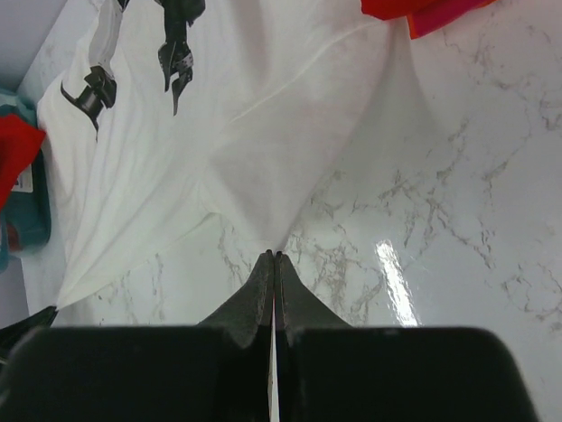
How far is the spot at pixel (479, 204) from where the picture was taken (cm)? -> 21.8 cm
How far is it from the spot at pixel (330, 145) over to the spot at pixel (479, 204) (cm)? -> 11.1 cm
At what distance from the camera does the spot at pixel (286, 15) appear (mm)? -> 293 mm
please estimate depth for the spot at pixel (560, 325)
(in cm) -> 19.5 cm
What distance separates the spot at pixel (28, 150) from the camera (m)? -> 0.563 m
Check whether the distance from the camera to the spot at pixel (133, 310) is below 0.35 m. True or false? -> false
